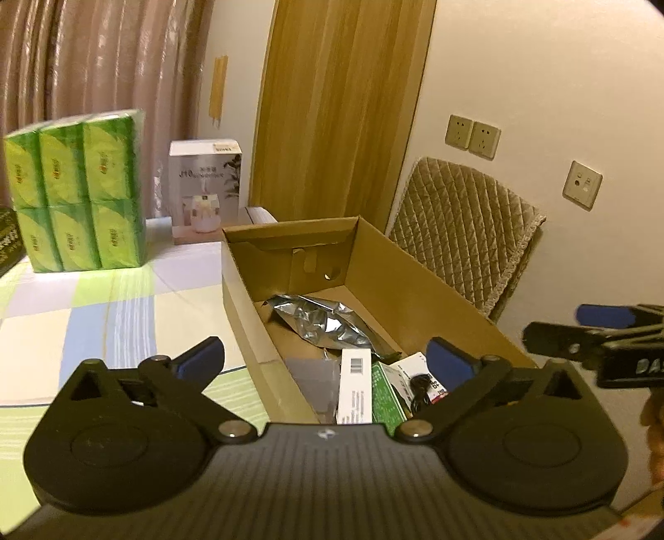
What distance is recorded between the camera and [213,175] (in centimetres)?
51.3

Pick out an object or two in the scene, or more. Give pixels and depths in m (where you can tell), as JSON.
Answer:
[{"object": "green pack", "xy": [386, 395], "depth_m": 0.269}, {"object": "crumpled silver foil bag", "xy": [324, 320], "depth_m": 0.383}, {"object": "open cardboard box", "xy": [415, 287], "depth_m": 0.380}, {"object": "black cable", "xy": [423, 382]}, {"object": "checked cloth", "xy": [104, 316], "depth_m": 0.360}, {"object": "white product box", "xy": [206, 187], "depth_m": 0.519}]

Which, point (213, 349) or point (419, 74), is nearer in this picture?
point (213, 349)

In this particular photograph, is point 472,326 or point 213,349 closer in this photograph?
point 213,349

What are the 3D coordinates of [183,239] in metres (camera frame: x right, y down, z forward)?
(-0.275, -0.047, 0.551)

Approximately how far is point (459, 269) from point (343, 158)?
435mm

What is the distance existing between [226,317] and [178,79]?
122.3 centimetres

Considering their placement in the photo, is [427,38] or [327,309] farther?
[427,38]

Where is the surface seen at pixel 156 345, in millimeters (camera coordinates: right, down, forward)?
(-219, 105, 347)

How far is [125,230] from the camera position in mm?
428

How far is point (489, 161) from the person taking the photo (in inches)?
27.54

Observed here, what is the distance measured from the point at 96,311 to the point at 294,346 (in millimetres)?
303

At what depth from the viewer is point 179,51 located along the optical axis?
1.007m

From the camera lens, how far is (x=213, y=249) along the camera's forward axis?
56.5 centimetres

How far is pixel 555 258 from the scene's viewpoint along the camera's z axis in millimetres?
590

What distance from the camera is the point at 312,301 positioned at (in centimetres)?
39.4

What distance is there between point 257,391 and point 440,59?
3.165 ft

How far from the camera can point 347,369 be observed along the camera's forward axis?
0.254 metres
